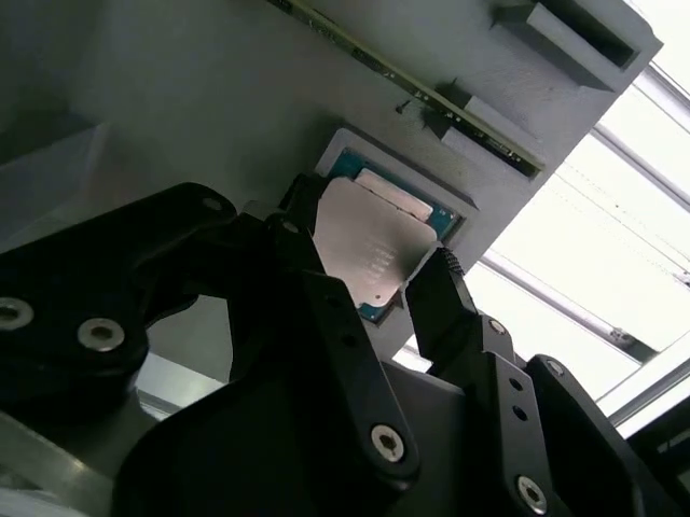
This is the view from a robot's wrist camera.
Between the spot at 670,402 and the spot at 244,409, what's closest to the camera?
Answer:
The spot at 244,409.
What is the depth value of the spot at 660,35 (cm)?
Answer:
Approximately 13.7 cm.
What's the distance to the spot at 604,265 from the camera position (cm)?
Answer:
Approximately 17.8 cm.
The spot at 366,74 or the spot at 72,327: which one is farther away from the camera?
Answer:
The spot at 366,74.
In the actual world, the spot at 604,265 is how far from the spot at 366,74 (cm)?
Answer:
Approximately 12.7 cm.
